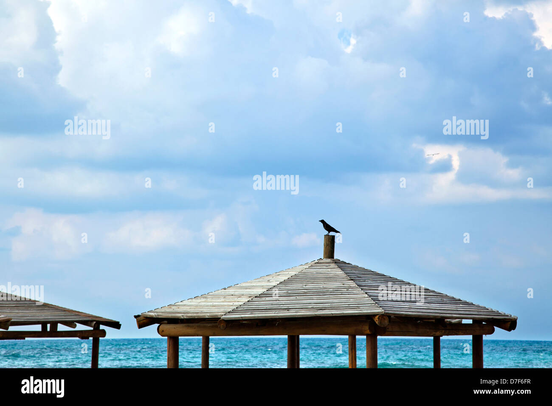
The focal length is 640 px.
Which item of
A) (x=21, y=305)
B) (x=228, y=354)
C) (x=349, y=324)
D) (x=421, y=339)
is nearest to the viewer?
(x=349, y=324)

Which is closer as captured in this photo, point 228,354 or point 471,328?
point 471,328

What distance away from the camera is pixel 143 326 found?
43.0ft

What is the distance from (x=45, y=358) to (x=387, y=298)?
49.7 meters

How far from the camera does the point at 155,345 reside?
2830 inches

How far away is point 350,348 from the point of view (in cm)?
1426

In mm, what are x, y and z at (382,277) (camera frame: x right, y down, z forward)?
(2172, 1507, 13078)

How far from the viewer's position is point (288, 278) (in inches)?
491

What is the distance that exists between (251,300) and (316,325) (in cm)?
131

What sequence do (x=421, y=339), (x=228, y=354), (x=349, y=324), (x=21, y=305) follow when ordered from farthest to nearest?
1. (x=421, y=339)
2. (x=228, y=354)
3. (x=21, y=305)
4. (x=349, y=324)

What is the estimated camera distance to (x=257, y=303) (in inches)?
448

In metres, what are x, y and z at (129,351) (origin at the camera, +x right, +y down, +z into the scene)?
(-14.80, 14.93, 64.88)

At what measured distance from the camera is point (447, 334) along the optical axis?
477 inches

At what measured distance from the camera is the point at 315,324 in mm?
11102

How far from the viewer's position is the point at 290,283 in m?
12.2

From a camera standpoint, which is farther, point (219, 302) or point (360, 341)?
point (360, 341)

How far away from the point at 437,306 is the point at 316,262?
8.57 feet

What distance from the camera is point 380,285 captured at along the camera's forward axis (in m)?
12.3

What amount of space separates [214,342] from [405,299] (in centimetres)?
6596

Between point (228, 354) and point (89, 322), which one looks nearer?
point (89, 322)
